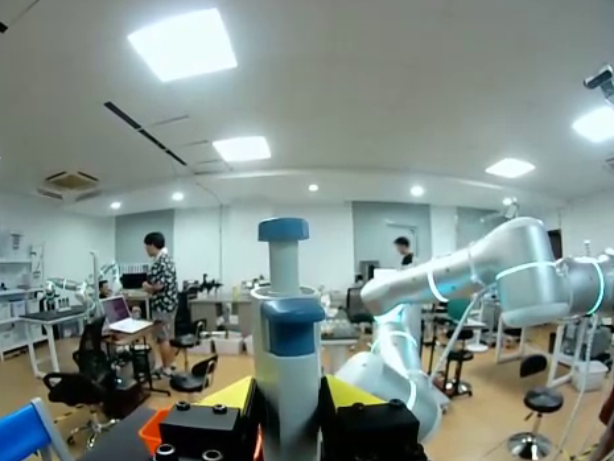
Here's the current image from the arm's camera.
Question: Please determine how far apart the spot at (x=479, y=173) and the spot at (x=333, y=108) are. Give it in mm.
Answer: about 2809 millimetres

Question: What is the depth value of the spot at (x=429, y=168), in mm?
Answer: about 3849 millimetres

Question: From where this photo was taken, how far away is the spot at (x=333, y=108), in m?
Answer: about 2.449 metres

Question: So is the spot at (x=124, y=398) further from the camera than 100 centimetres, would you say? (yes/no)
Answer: yes

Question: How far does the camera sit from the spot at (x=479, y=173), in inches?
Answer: about 149.0 inches

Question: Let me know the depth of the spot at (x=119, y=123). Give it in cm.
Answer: about 211.2 centimetres

